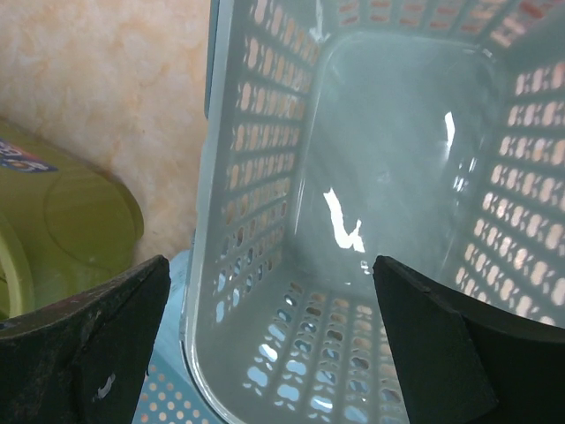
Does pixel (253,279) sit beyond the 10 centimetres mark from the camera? Yes.
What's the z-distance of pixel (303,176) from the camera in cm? 33.2
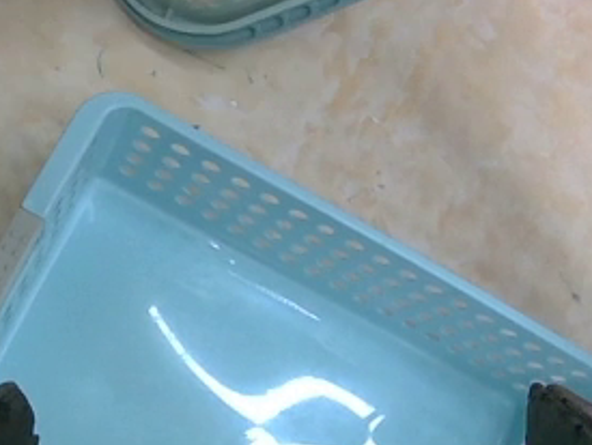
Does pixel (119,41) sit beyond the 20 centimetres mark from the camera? Yes.
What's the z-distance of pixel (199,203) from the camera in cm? 40.4
